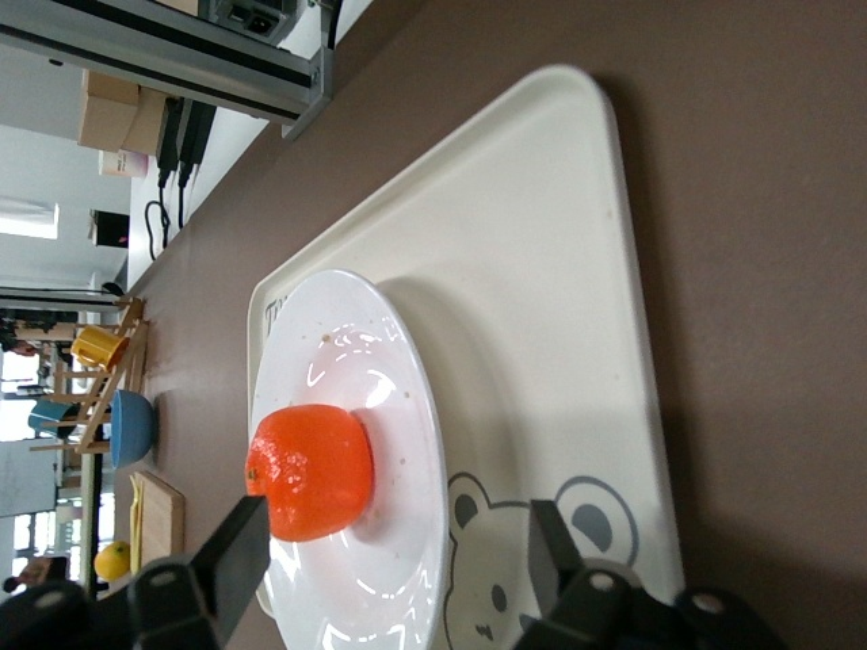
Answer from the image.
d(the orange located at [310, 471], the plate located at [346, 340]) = 6.4 cm
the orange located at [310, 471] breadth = 6.4 cm
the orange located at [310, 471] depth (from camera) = 23.6 cm
